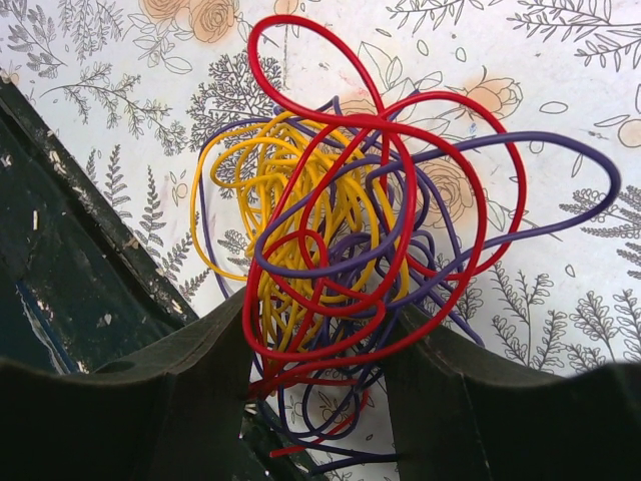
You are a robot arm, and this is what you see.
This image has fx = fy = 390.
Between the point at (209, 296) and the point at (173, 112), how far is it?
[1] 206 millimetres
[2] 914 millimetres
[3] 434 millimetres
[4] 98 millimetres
[4] 98 millimetres
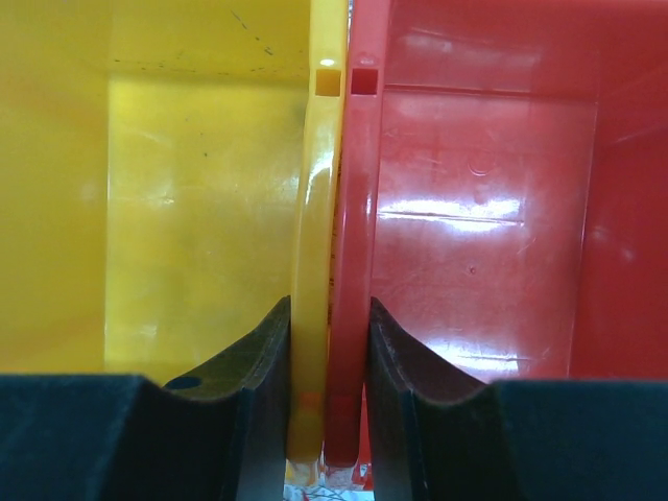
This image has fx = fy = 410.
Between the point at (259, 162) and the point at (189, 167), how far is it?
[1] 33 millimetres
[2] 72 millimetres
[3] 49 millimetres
[1] 33 millimetres
